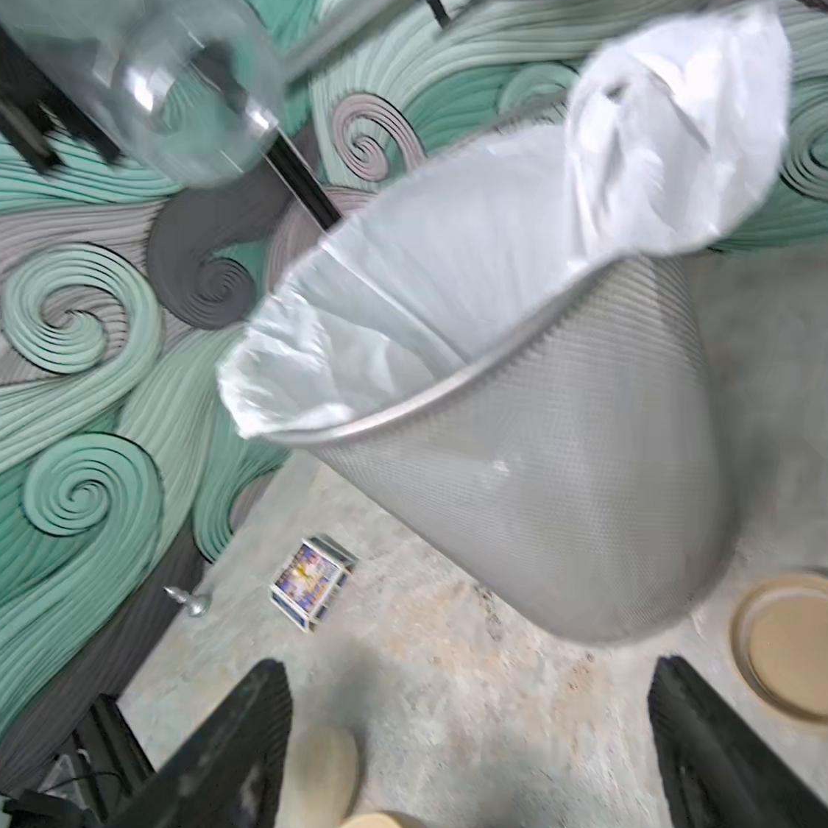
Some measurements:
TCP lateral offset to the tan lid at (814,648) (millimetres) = right 214
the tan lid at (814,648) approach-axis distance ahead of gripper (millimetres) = 149
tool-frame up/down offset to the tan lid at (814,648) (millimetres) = down 174
